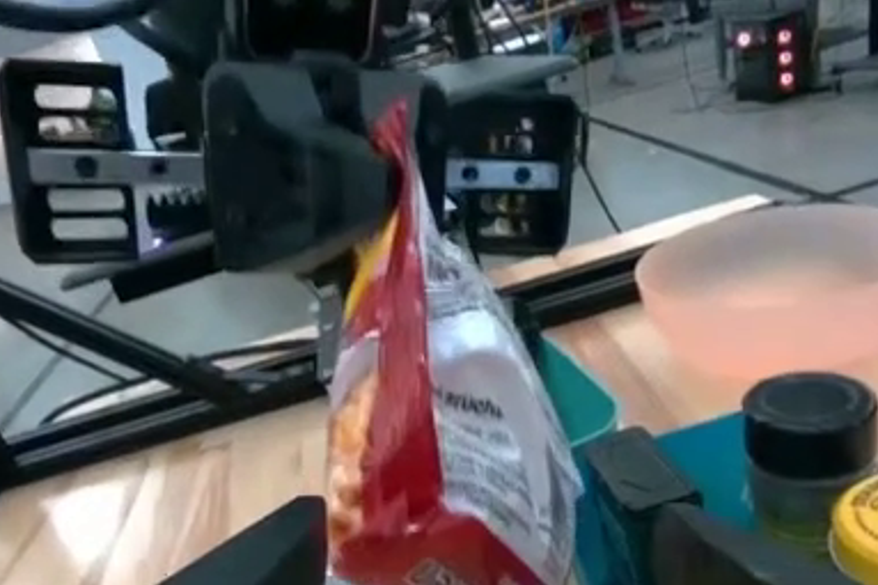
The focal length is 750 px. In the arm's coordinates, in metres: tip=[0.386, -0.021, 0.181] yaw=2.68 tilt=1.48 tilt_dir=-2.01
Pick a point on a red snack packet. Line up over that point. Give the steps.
Red snack packet: pixel (452, 471)
Where the gripper would land: below the image
Error right in the image ≈ -0.007 m
Error up in the image ≈ 0.022 m
Image right, in the arm's axes = (cos(yaw), sin(yaw)) = (cos(2.68), sin(2.68)) = (-0.895, 0.445)
Image up, in the arm's axes = (-sin(yaw), cos(yaw)) = (-0.445, -0.895)
Move = error right · image right + error up · image up = -0.007 · (-0.895, 0.445) + 0.022 · (-0.445, -0.895) = (-0.004, -0.023) m
Goal = tip + move = (0.386, -0.021) + (-0.004, -0.023) = (0.382, -0.044) m
Distance to move = √((-0.004)² + (-0.023)²) = 0.023 m
Lined up before the move (within 0.02 m)? 0.023 ≥ 0.02, so no
